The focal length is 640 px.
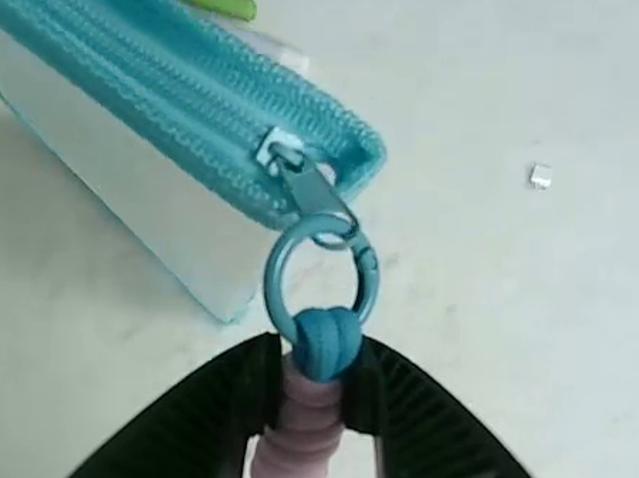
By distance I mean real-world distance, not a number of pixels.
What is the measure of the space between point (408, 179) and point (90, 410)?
0.198 meters

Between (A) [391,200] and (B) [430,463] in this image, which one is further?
(A) [391,200]

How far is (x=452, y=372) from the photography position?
33.5cm

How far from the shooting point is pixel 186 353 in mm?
312

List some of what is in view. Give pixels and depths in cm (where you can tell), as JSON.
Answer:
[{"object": "pink bead", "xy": [297, 458], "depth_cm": 13.4}, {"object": "slider", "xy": [297, 180], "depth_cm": 11.9}, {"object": "small white scrap", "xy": [541, 175], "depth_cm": 36.6}, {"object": "blue cord", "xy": [323, 338]}, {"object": "blue ring", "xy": [317, 278]}]

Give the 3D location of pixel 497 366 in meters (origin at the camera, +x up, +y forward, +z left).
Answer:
(-0.069, 0.340, -0.096)

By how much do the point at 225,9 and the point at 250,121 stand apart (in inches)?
9.33

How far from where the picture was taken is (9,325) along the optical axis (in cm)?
30.1

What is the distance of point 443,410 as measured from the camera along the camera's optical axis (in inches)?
4.34

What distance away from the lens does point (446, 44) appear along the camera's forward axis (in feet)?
1.209

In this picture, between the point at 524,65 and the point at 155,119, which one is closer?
the point at 155,119

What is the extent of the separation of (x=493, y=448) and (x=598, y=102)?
33.6 cm

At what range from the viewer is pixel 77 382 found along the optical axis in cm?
30.3

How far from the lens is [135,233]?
30.7 cm

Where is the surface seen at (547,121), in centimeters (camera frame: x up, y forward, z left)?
(6.9, 37.3, -13.3)

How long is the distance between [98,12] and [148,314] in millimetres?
209

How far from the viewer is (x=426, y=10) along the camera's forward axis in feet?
1.213
